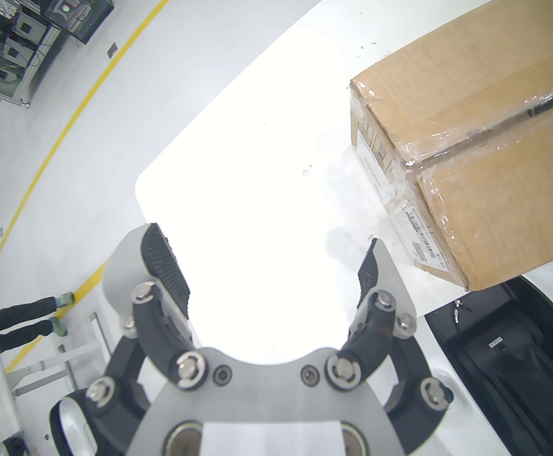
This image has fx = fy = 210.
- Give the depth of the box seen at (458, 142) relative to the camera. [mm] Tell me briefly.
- That's 172 mm.
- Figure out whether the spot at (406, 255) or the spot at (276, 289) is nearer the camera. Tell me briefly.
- I'd say the spot at (406, 255).
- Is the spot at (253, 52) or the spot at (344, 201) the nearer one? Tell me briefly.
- The spot at (344, 201), it seems.
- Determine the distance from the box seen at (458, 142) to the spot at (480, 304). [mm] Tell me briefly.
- That's roughly 674 mm.
